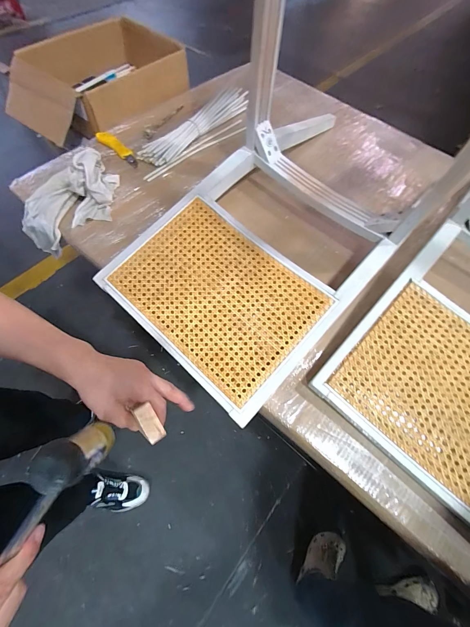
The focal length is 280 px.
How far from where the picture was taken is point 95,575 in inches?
38.50

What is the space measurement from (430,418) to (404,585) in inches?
35.67

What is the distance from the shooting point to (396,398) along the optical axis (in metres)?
0.49

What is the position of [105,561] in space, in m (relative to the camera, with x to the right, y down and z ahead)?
(-0.460, 0.883, 0.994)

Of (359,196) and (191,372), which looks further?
(359,196)

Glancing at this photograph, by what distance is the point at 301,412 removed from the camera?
520 mm

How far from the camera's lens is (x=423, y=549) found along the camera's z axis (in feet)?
1.46

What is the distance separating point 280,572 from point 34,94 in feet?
5.63

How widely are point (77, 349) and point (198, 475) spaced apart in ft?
3.03

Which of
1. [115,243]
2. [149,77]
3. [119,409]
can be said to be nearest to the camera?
[119,409]

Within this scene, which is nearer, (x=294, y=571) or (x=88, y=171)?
(x=88, y=171)

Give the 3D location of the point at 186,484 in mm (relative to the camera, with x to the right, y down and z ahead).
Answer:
(-190, 666, 1088)

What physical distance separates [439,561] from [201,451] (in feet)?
2.82

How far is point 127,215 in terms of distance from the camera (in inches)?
27.43

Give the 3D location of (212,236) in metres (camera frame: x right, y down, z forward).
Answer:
(-0.049, -0.169, 0.616)

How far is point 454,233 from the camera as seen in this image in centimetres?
59.3

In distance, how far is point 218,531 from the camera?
1.02m

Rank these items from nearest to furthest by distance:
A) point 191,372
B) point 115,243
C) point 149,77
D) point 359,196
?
point 191,372
point 115,243
point 359,196
point 149,77

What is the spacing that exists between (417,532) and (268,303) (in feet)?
1.47

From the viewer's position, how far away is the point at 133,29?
0.96 m

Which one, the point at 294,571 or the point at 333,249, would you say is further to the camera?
the point at 294,571

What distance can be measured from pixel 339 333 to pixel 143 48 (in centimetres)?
120.5

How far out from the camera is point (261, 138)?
65.4cm
